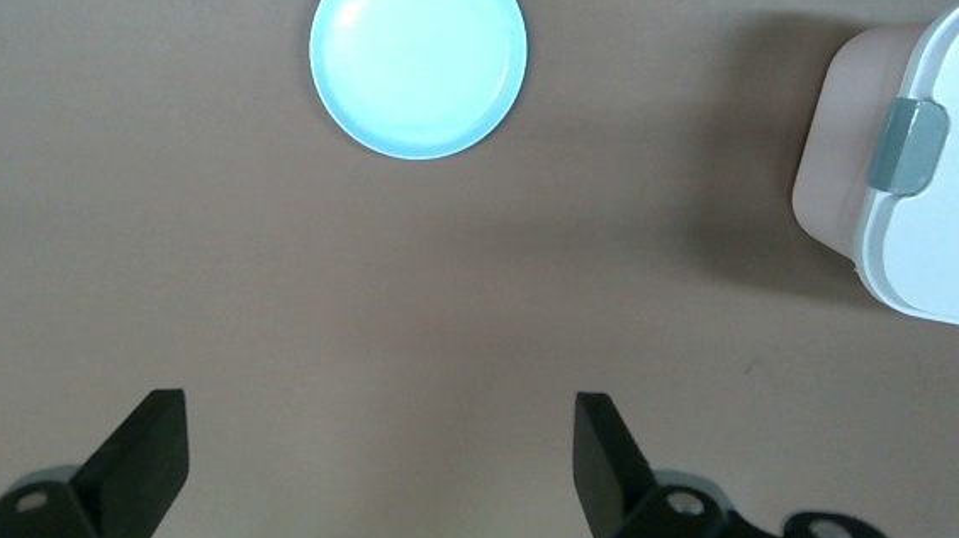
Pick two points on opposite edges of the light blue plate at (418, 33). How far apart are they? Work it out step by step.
Real span ≈ 18.4 cm
Opposite edges: (311, 49), (525, 49)
Span in pixels = 525 − 311 = 214 px
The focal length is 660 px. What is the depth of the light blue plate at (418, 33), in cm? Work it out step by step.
Depth = focal length × real span ÷ span in pixels = 660 × 18.4 ÷ 214 = 56.7 cm
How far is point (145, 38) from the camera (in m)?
0.576
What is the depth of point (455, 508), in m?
0.675
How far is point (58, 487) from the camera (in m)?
0.109
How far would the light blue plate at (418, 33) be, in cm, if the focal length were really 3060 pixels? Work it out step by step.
Depth = focal length × real span ÷ span in pixels = 3060 × 18.4 ÷ 214 = 263.1 cm
